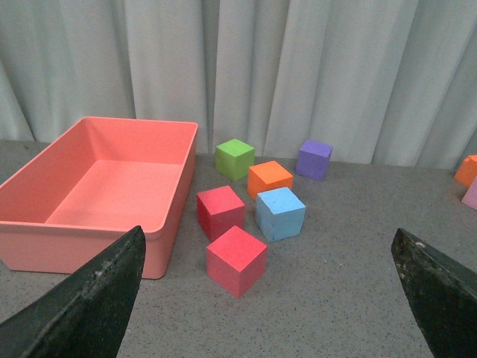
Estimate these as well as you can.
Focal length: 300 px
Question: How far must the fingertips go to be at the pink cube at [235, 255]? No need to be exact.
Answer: 29 cm away.

